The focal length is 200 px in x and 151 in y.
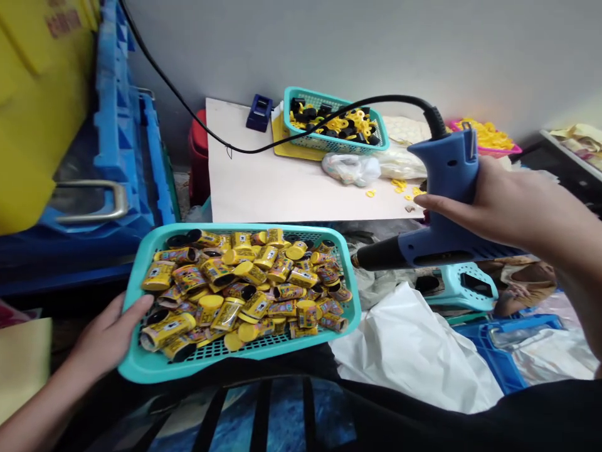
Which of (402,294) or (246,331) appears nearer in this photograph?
(246,331)

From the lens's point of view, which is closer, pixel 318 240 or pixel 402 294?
pixel 318 240

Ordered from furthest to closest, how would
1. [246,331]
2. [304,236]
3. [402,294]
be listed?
[402,294], [304,236], [246,331]

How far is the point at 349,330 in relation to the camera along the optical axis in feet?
1.128

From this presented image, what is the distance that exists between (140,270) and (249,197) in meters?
0.323

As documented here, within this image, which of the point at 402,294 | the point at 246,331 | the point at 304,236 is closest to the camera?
the point at 246,331

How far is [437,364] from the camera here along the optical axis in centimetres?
47.7

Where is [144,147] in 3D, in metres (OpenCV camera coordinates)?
(-0.370, -0.246, 0.494)

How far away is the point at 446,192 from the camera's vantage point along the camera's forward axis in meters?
0.185

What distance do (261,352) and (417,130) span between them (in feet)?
3.568

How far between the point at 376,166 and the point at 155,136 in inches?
24.75

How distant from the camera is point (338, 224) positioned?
86.9 cm

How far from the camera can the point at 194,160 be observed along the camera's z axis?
2.150 feet

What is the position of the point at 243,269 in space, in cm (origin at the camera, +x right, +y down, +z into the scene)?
(-8.5, 8.7, 30.2)

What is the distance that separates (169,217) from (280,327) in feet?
1.158

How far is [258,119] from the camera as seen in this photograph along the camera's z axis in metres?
0.624

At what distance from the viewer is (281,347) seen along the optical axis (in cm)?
29.7

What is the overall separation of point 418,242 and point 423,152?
0.143 m

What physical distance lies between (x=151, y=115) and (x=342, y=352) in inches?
39.31

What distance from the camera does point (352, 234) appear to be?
0.816 meters

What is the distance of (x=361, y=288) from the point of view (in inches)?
22.01

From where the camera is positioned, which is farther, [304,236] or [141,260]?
[304,236]

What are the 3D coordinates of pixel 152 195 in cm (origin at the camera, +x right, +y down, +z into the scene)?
(-31.5, -8.5, 44.1)
